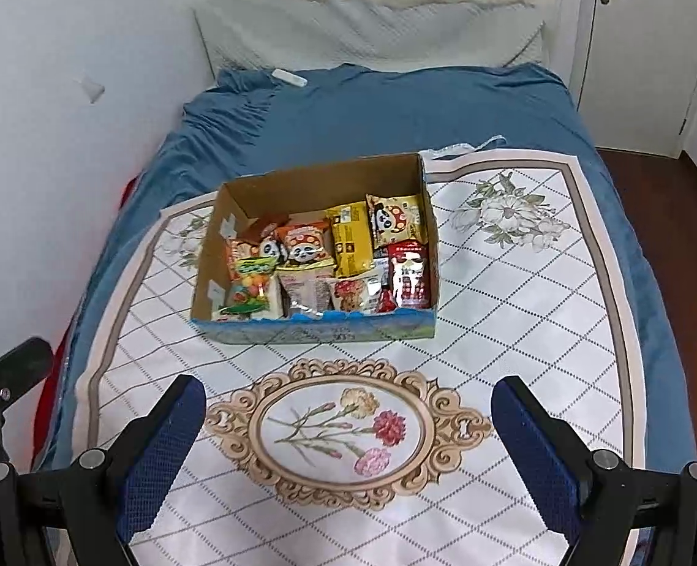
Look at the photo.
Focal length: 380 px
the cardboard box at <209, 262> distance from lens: 558 mm.
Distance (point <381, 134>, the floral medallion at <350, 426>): 934 mm.
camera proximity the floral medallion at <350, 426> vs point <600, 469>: Point <600, 469>.
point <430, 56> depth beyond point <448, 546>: 975 mm.
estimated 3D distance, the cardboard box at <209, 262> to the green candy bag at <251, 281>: 75 mm.
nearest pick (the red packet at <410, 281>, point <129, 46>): The red packet at <410, 281>.
